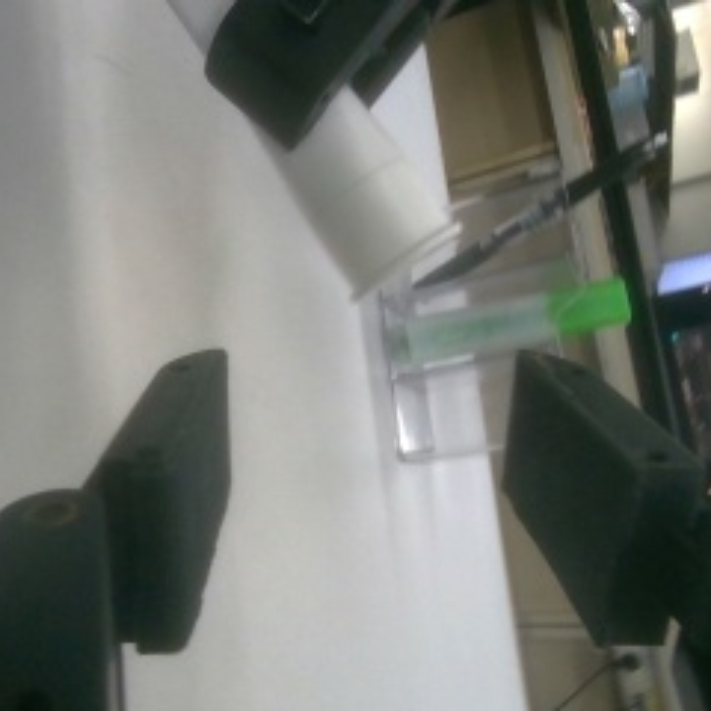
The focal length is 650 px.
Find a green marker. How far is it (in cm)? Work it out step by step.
Location: (513, 324)
Edges: (393, 348), (626, 301)
Span in pixels = √((626 − 393)² + (348 − 301)²) = 238 px
Physical span ≈ 11.9 cm
Distance = focal length × physical span / span in pixels = 650 × 11.9 / 238 = 32.5 cm
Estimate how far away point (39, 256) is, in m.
0.15
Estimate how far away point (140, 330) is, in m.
0.18
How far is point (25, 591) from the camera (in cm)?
5.4
